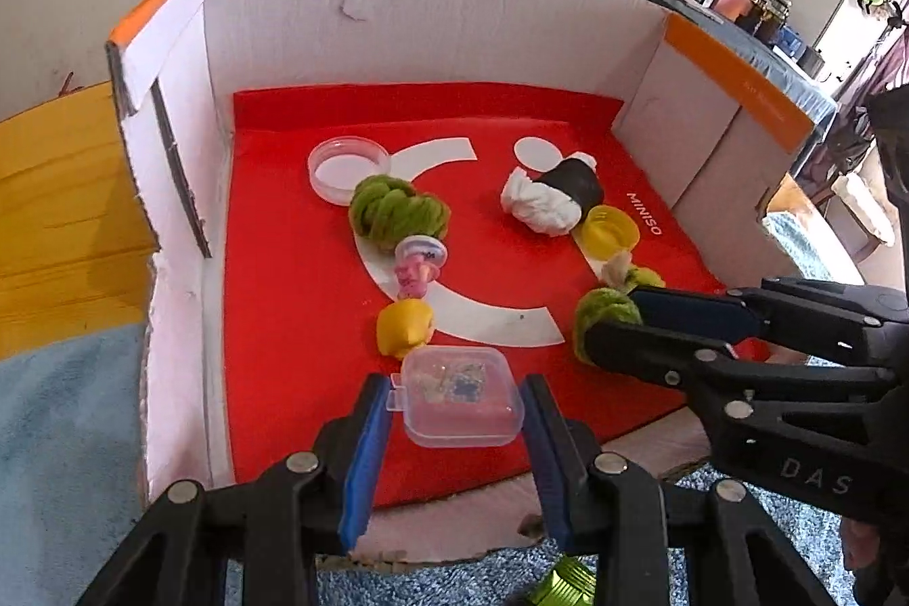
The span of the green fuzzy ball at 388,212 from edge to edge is 1.6 in.
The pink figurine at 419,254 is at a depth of 6.4 in.
